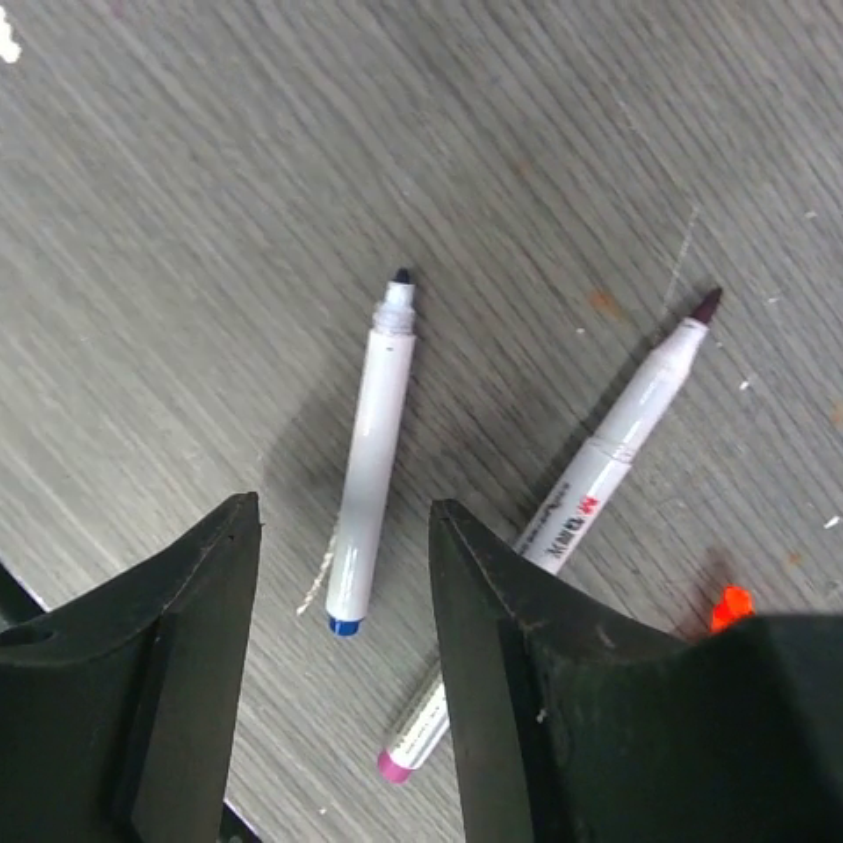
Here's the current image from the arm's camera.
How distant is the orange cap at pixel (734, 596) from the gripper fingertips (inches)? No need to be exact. About 3 in
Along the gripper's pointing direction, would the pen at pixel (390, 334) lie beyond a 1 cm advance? Yes
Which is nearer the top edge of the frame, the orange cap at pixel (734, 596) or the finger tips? The finger tips
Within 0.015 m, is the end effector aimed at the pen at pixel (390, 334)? No
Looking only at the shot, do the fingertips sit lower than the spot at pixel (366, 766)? No
